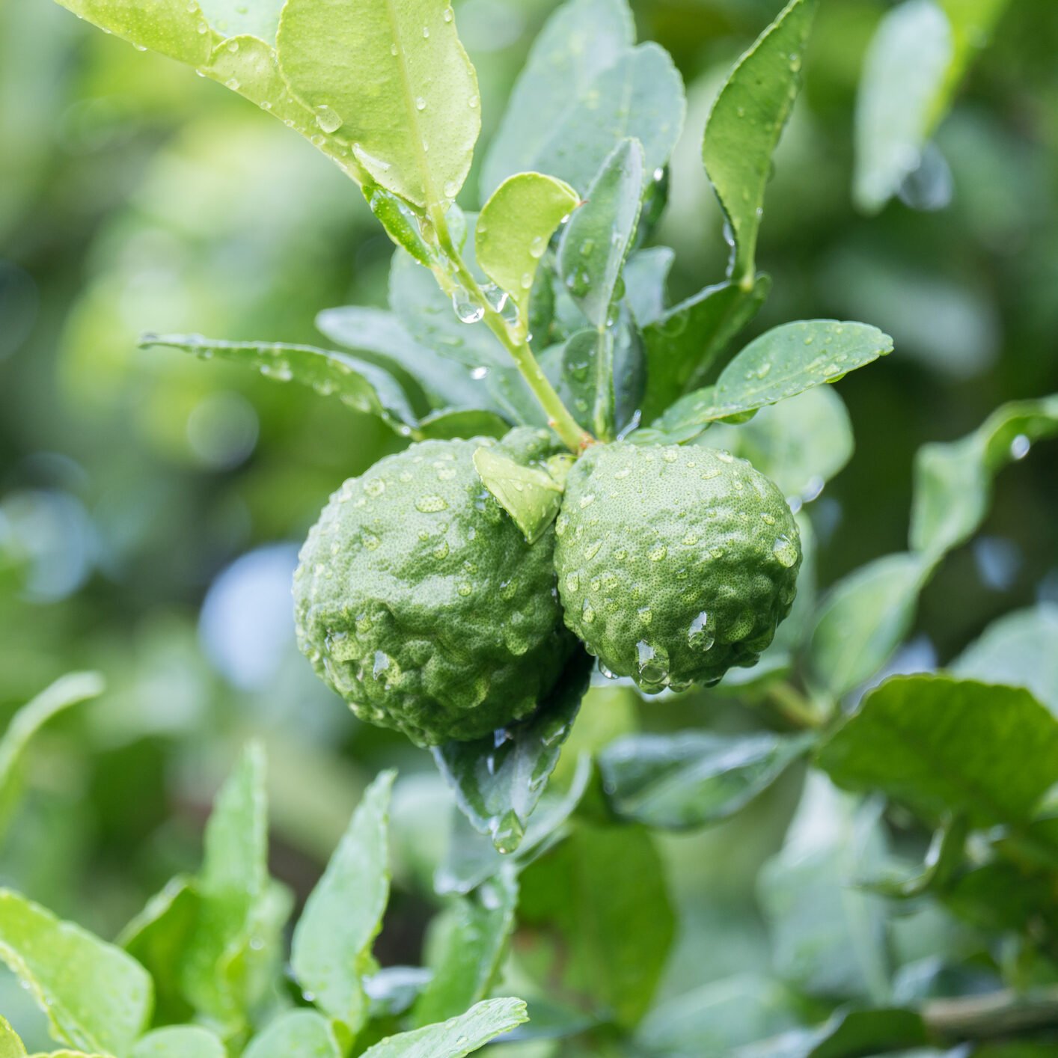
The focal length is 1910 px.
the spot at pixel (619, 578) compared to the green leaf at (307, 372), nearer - the spot at pixel (619, 578)
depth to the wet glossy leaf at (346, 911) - 36 centimeters
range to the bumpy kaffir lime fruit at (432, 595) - 30 centimeters
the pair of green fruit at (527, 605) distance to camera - 31 centimeters
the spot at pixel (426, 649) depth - 31 centimeters
